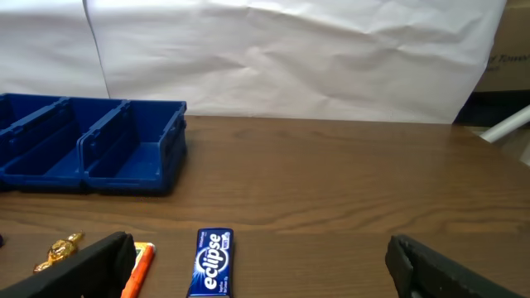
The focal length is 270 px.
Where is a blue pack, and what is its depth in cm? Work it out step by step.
Pixel: (210, 261)
Opposite edges: (194, 262), (232, 263)
Apparent span = sqrt((232 - 194)^2 + (263 - 262)^2) = 38 px
Actual span: about 3.6 cm
Distance = focal length * actual span / apparent span = 270 * 3.6 / 38 = 25.6 cm
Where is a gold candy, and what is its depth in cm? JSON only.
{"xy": [57, 250], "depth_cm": 27.2}
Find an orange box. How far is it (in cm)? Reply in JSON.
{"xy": [142, 265], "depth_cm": 9.2}
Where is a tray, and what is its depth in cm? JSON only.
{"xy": [91, 145], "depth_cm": 34.5}
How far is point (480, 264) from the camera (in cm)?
30.5
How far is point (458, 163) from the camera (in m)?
0.506
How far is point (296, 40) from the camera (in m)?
0.539
